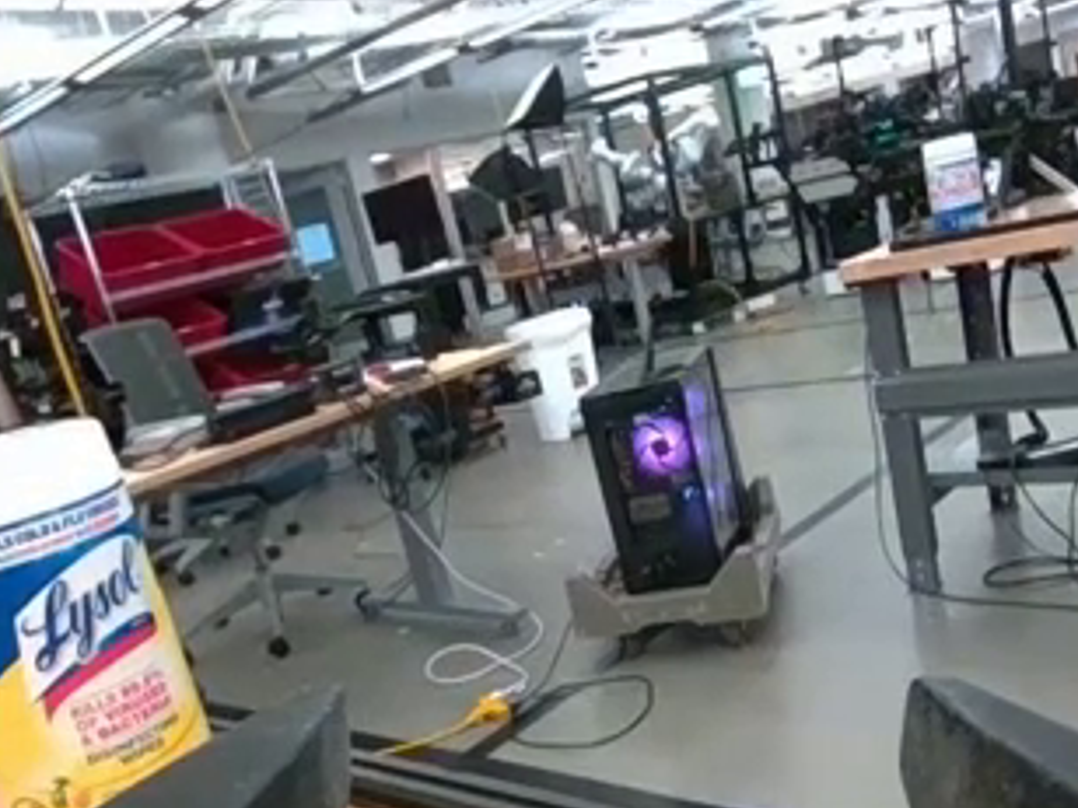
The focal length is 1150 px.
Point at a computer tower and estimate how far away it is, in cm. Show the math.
Location: (659, 431)
Endpoints: (647, 378), (694, 586)
Apparent size = √((694 - 647)² + (586 - 378)²) = 213 px
True size ≈ 48.5 cm
Distance = focal length × true size / apparent size = 1150 × 48.5 / 213 = 261.9 cm
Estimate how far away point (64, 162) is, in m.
4.662
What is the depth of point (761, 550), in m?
2.617
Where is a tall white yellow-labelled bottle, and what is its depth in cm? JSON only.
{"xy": [12, 519], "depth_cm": 50.3}
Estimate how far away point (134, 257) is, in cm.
468.3
